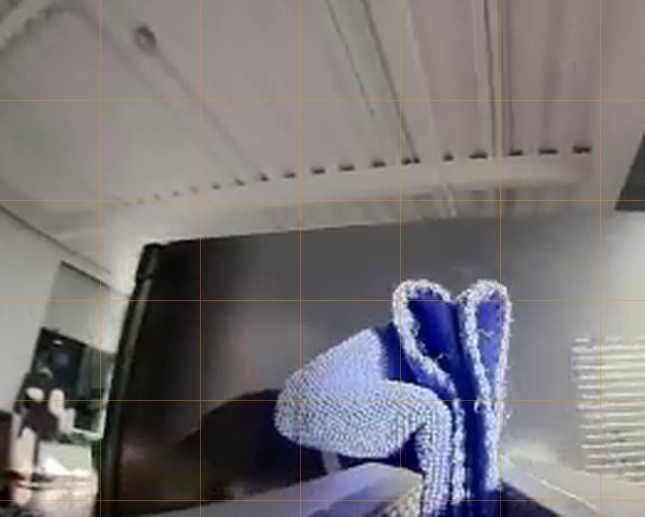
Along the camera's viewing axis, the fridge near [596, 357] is thirteen centimetres out.
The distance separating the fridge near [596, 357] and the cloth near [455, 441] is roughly ten centimetres.
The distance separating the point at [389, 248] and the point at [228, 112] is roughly two hundred sixty-seven centimetres.
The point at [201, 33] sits two hundred four centimetres from the camera.
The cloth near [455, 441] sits nine centimetres from the camera.
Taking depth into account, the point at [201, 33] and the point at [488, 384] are two hundred forty-seven centimetres apart.
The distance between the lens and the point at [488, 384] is nine centimetres.
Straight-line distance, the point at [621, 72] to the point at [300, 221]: two hundred ninety-one centimetres.
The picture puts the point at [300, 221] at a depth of three hundred sixty-nine centimetres.
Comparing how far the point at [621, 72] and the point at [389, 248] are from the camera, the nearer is the point at [389, 248].
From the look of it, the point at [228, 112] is two hundred fifty-nine centimetres from the camera.
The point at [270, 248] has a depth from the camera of twenty-five centimetres.
